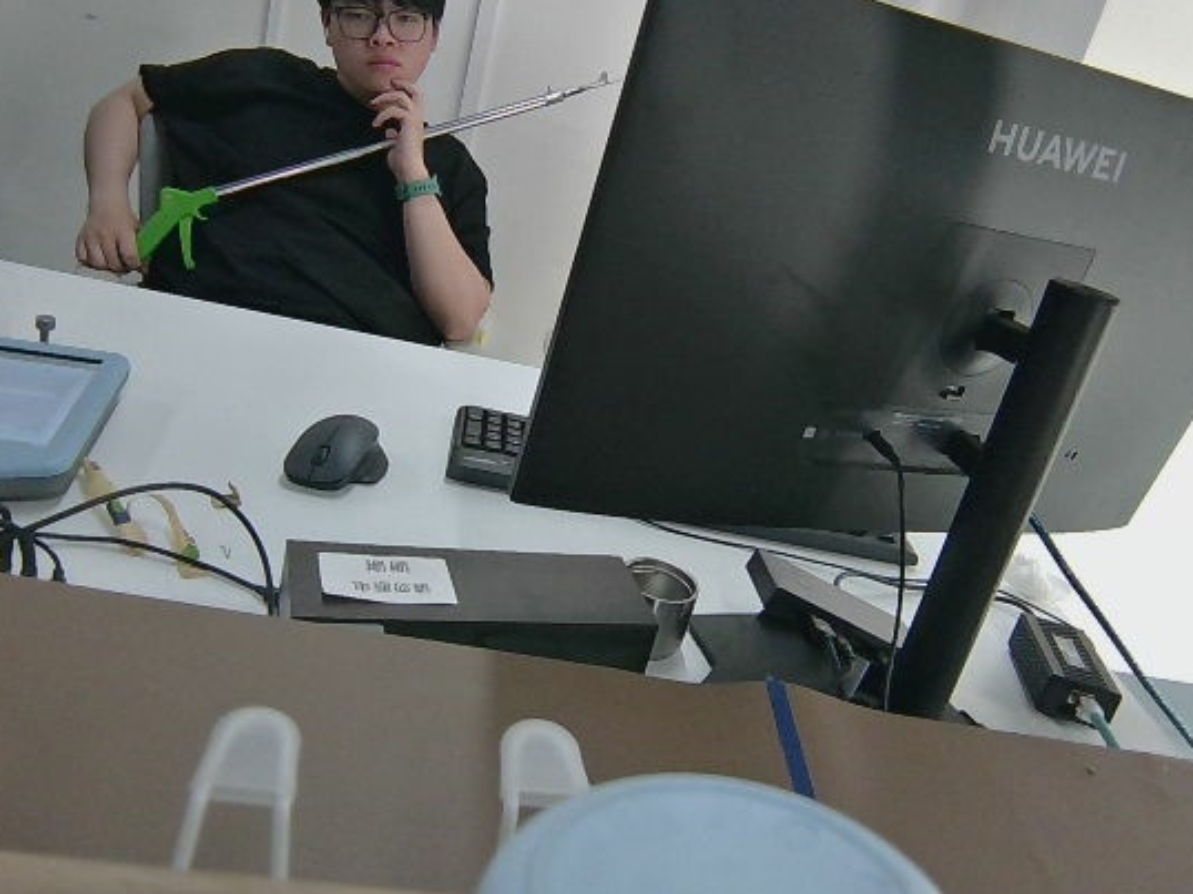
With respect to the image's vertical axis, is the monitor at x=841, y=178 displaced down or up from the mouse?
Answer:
up
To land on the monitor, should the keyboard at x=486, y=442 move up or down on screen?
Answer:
up
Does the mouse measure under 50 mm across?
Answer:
No.
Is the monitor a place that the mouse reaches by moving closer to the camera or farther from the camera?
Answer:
closer
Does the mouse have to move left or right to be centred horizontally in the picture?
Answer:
right
